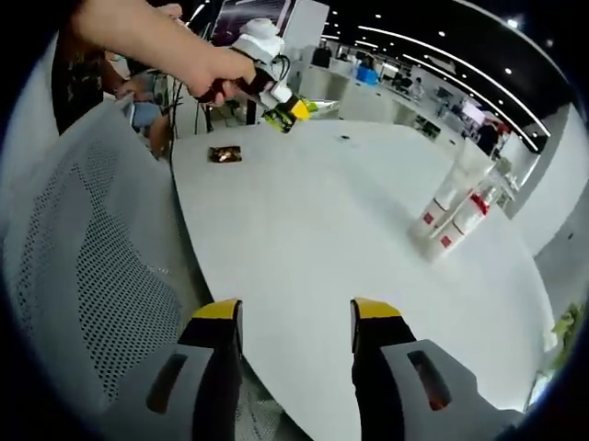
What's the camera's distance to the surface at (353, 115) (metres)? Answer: 2.618 m
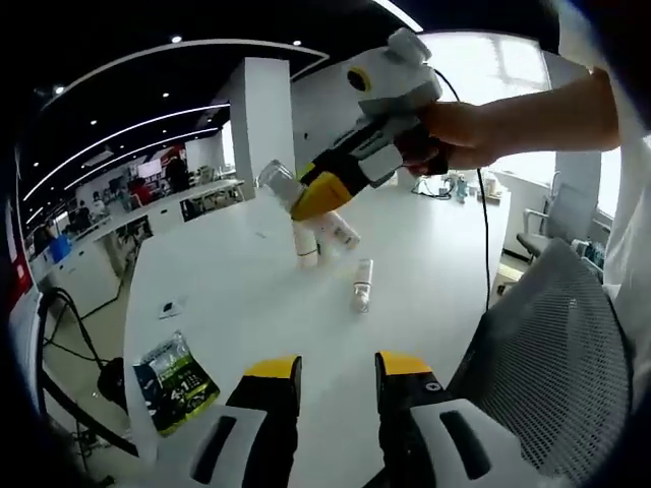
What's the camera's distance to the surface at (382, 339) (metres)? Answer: 0.267 m
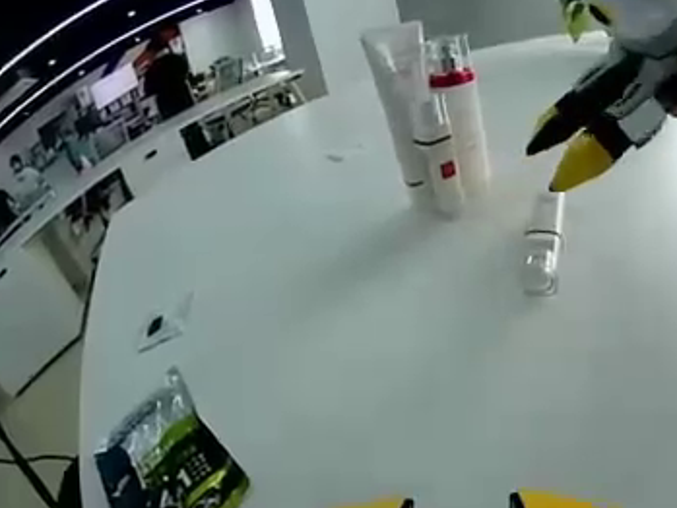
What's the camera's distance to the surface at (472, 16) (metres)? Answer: 2.745 m
